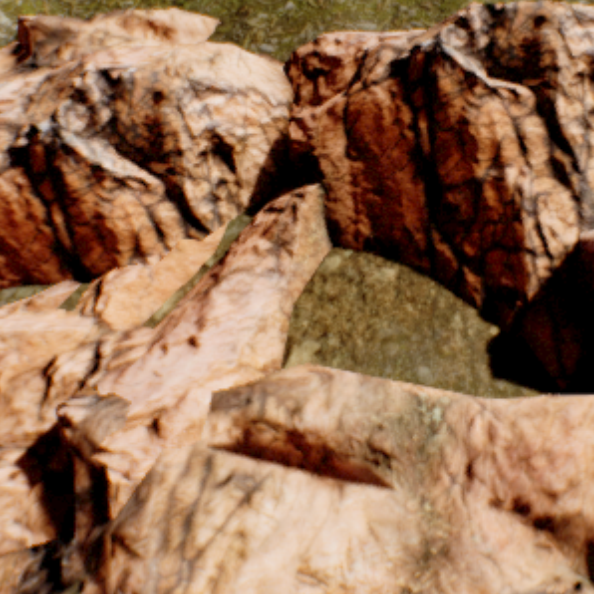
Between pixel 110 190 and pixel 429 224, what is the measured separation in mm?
13043

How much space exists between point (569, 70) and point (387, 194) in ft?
27.8

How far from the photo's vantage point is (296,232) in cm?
2553

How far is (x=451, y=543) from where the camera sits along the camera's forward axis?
17.4m

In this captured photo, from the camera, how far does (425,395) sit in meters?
19.9

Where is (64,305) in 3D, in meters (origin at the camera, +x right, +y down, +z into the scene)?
(-9.07, 0.09, 27.91)

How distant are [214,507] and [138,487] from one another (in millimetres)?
2233

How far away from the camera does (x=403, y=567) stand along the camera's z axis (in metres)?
16.9

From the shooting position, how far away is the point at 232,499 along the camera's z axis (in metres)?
18.9

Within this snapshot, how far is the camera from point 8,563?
20.8 meters

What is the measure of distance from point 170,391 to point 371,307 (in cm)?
734

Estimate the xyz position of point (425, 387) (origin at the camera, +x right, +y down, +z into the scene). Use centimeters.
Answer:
(411, 274, 2037)

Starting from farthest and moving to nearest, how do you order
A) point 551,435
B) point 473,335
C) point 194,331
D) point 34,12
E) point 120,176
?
point 34,12
point 120,176
point 194,331
point 473,335
point 551,435

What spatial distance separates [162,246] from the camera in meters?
27.7

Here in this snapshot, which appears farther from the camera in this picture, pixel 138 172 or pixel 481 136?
pixel 138 172

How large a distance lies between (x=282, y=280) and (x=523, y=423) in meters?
10.3

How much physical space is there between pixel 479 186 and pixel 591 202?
410cm

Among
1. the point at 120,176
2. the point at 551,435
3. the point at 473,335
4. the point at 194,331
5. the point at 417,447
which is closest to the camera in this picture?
the point at 551,435

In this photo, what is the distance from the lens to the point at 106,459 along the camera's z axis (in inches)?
782

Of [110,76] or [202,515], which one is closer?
[202,515]

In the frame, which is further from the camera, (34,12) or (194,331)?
(34,12)

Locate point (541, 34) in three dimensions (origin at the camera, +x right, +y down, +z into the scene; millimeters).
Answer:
(9578, -10236, 22660)

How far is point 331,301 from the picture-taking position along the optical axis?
2439 centimetres
